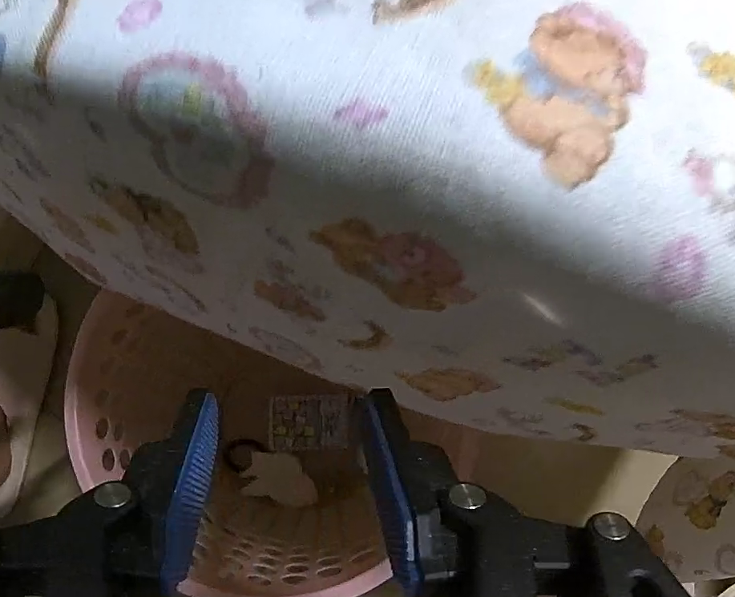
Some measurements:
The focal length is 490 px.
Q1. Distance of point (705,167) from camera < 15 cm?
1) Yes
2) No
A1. 1) Yes

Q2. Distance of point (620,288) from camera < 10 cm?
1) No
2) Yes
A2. 2) Yes

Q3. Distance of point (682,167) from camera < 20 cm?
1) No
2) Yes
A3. 2) Yes

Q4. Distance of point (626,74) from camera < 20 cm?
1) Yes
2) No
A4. 1) Yes

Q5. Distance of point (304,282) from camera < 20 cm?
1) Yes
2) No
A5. 1) Yes

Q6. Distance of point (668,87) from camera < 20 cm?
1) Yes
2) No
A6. 1) Yes

